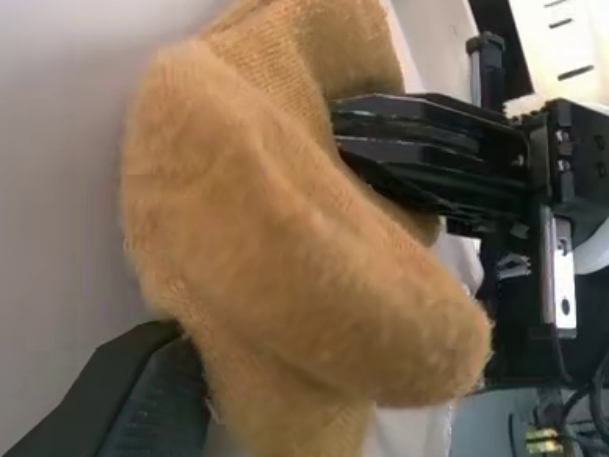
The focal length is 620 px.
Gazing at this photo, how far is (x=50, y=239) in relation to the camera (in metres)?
0.090

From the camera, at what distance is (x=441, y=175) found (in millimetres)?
173

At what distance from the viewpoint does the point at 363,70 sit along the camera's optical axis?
167 mm

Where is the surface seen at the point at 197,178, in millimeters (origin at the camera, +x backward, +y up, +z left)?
(-88, 7, 14)

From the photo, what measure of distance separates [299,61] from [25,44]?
64 millimetres

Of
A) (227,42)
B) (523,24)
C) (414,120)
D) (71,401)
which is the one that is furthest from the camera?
(523,24)

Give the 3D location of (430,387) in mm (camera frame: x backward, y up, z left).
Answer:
(-85, -23, -18)

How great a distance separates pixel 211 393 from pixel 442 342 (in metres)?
0.034

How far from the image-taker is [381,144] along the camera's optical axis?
16.5 cm

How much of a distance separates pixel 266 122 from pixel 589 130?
139 mm

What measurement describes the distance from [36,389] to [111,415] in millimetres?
19

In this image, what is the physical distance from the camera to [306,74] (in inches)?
5.87

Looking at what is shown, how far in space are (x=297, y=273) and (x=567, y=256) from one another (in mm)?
142

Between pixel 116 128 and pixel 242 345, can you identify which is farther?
pixel 116 128

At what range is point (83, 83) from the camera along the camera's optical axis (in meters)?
0.104

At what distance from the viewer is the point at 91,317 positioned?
90 millimetres

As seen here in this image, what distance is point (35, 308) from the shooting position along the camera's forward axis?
0.278ft

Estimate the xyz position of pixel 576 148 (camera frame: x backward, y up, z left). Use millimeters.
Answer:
(-185, 25, -85)

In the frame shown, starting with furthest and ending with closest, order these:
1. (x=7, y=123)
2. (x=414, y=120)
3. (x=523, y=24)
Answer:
(x=523, y=24) → (x=414, y=120) → (x=7, y=123)

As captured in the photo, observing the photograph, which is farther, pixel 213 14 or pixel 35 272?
pixel 213 14

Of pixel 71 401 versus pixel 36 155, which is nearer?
pixel 71 401

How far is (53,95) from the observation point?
0.324ft
